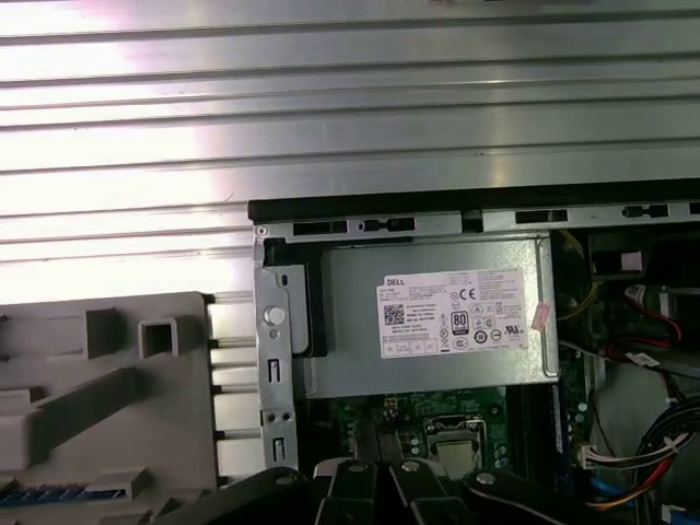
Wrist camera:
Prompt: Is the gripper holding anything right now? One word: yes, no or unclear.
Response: Unclear

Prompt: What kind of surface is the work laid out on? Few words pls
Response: A ridged, shiny metal surface

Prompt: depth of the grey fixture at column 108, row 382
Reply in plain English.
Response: Approximately 13.0 inches.

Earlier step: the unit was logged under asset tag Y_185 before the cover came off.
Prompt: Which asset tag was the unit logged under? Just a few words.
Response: Asset tag Y_185

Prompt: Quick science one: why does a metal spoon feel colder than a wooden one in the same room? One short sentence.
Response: Metal conducts heat away from your hand faster than wood does.

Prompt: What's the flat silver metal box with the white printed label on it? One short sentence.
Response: It's a Dell computer power supply.

